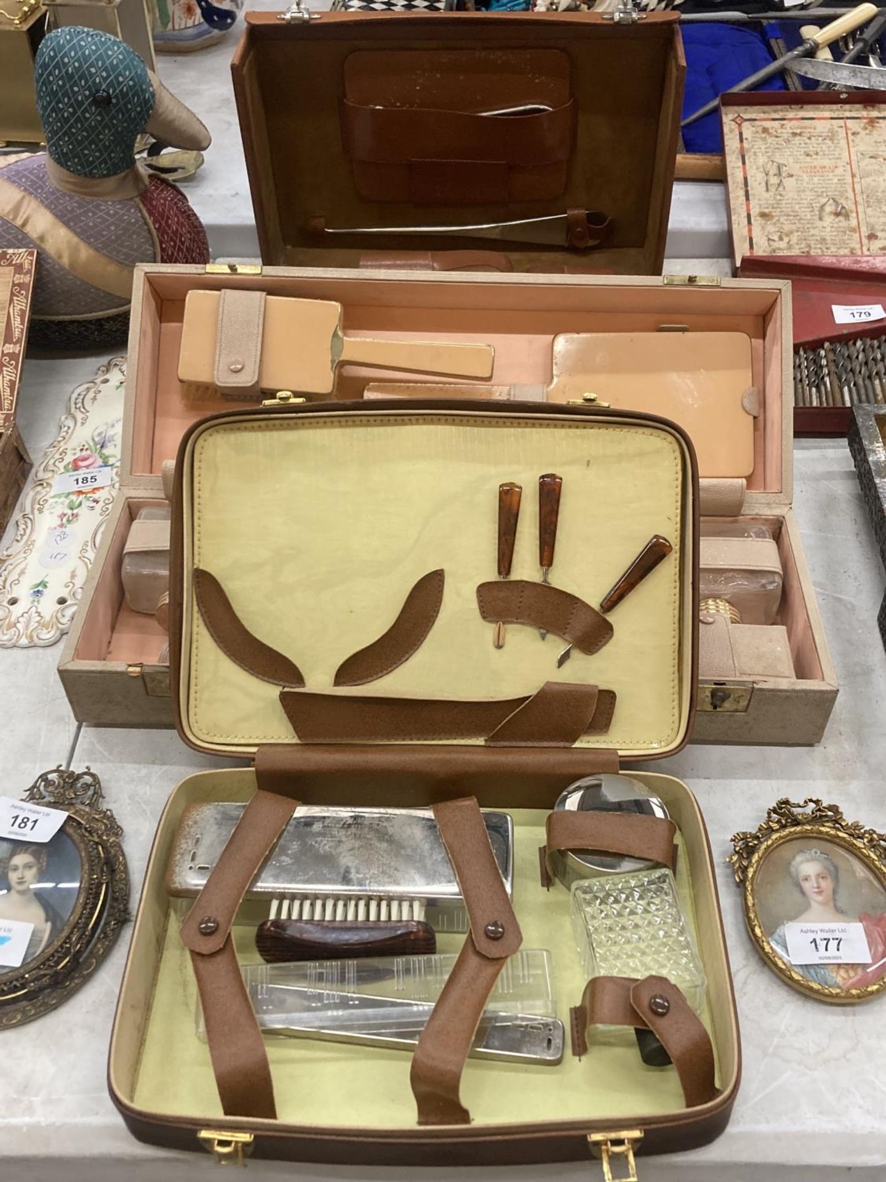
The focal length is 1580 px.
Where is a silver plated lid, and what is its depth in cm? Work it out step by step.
Location: (604, 801)
Edge pixels: (570, 886), (626, 775)
Size in the image = sqrt((626 - 570)**2 + (886 - 775)**2) = 124 px
Actual size ~ 6.3 cm
Depth = focal length * actual size / size in the image = 1580 * 6.3 / 124 = 80.3 cm
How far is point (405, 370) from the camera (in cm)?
95.1
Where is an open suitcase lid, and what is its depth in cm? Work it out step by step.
Location: (404, 582)
Edge pixels: (174, 575), (694, 596)
Size in the image = sqrt((694 - 174)**2 + (596 - 575)**2) = 520 px
Actual size ~ 26.9 cm
Depth = focal length * actual size / size in the image = 1580 * 26.9 / 520 = 81.7 cm
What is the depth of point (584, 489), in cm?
81.1
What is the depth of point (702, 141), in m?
1.255
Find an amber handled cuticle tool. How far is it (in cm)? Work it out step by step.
Location: (506, 540)
Edge pixels: (498, 648), (510, 482)
Size in the image = sqrt((510 - 498)**2 + (648 - 482)**2) = 166 px
Actual size ~ 8.5 cm
Depth = focal length * actual size / size in the image = 1580 * 8.5 / 166 = 80.9 cm
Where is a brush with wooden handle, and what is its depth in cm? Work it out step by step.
Location: (301, 348)
Edge pixels: (181, 343), (493, 357)
Size in the image = sqrt((493 - 181)**2 + (357 - 343)**2) = 312 px
Actual size ~ 18.7 cm
Depth = focal length * actual size / size in the image = 1580 * 18.7 / 312 = 94.7 cm
